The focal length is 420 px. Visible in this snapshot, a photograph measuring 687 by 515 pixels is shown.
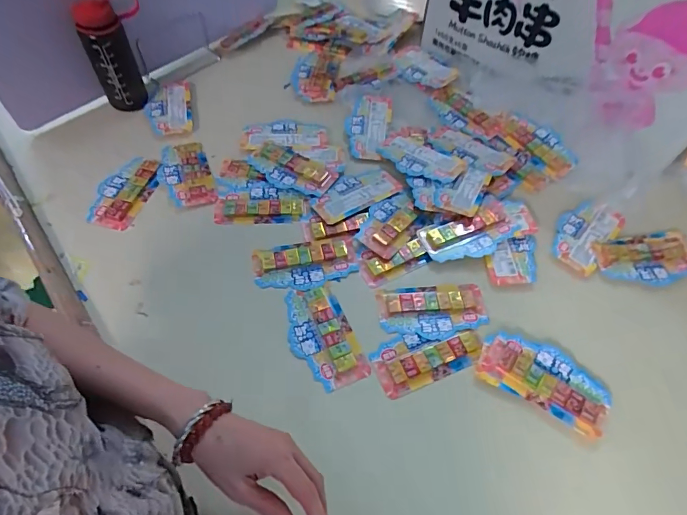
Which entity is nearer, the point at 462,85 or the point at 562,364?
the point at 562,364

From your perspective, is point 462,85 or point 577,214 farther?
point 462,85

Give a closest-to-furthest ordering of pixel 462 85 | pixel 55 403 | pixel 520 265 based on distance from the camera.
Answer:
pixel 55 403, pixel 520 265, pixel 462 85

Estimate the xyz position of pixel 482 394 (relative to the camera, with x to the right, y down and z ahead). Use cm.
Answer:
(16.9, 16.6, 50.6)

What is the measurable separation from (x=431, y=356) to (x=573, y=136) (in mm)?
455

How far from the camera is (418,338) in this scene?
0.537 metres

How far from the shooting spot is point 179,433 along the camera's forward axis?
1.138 feet

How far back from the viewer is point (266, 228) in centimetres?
62.5

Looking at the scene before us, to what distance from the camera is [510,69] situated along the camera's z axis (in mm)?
733

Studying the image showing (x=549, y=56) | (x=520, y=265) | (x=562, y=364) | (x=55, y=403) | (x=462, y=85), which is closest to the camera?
(x=55, y=403)

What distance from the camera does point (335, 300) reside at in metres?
0.565

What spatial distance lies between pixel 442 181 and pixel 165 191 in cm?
43.6

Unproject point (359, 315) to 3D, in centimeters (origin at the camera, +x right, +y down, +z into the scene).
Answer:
(2.2, 7.8, 55.6)

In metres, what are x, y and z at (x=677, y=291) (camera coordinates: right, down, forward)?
(0.463, 0.048, 0.577)

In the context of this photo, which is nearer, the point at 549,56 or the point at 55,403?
the point at 55,403

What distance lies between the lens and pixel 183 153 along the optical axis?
701 mm

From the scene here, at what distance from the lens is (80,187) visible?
65.5 centimetres

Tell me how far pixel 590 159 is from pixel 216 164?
614 mm

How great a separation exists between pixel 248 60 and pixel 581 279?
0.743 m

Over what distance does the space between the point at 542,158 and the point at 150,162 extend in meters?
0.656

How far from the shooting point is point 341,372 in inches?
19.99

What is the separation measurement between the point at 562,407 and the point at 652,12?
0.521 meters

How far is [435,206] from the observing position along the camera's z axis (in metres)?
0.631
